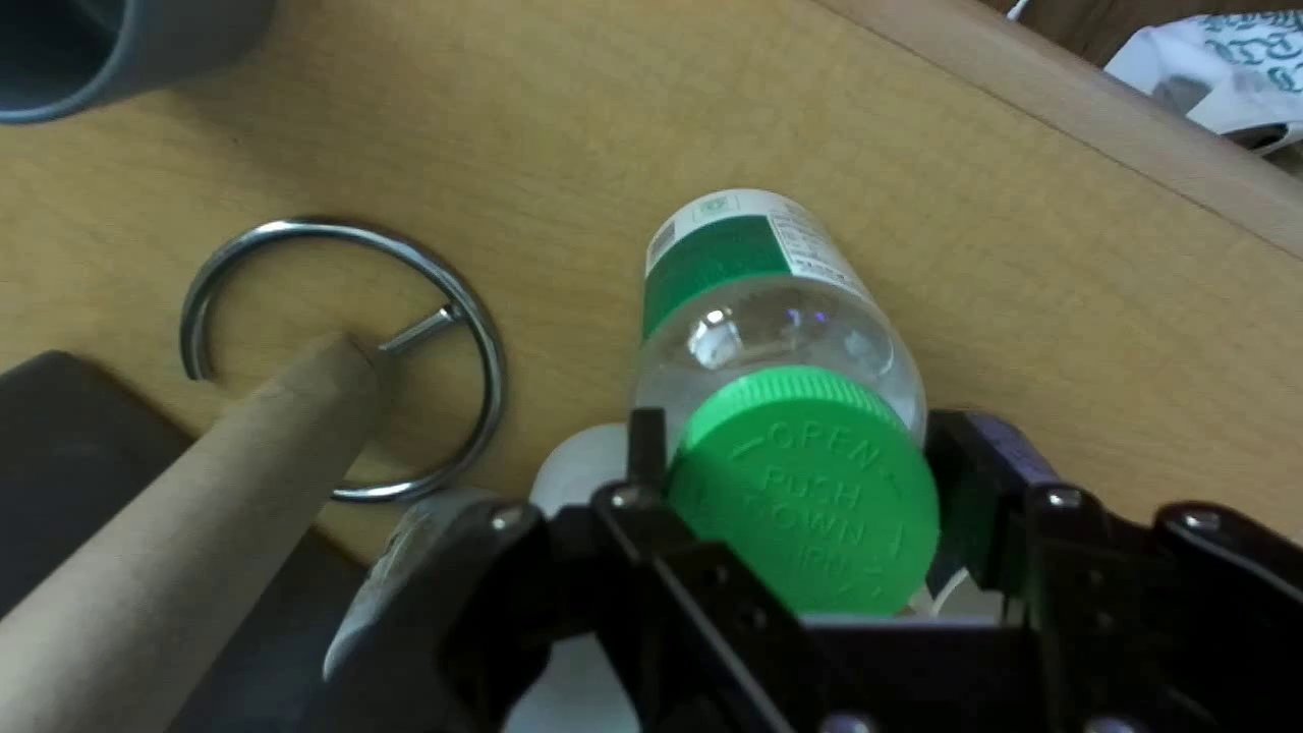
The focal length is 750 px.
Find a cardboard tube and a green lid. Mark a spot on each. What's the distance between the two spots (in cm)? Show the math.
Cardboard tube: at (115, 634), depth ≈ 16.4 cm
Green lid: at (802, 485), depth ≈ 14.7 cm
Gap across the image ≈ 15.2 cm
Depth gap = 16.4 - 14.7 = 1.7 cm
Total distance = √(gap across the image² + depth gap²) = √(15.2² + 1.7²) = 15.3 cm
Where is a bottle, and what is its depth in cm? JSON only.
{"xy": [744, 327], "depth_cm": 17.6}
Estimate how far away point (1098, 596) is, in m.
0.092
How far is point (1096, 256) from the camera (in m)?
0.305
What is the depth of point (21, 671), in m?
0.150
